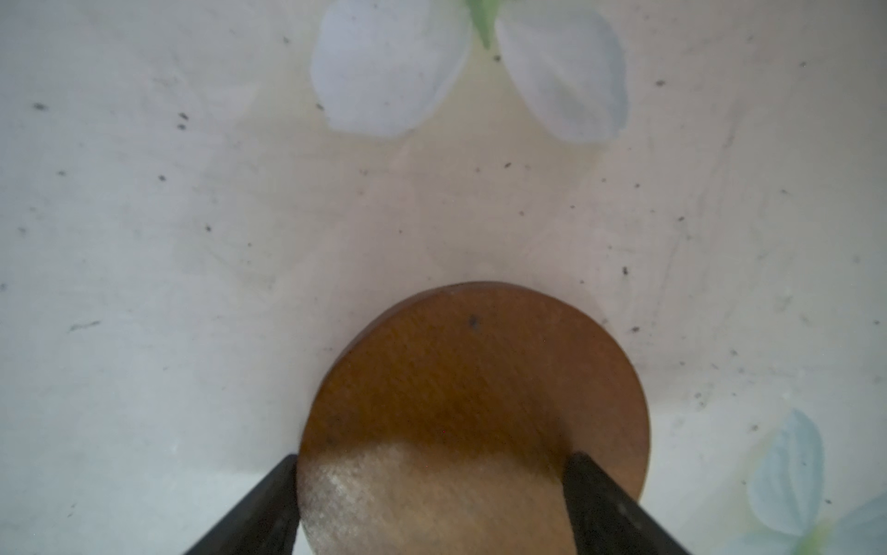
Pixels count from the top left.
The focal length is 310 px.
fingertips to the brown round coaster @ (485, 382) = right by 0.6 inches, then up by 1.1 inches, then forward by 0.1 inches
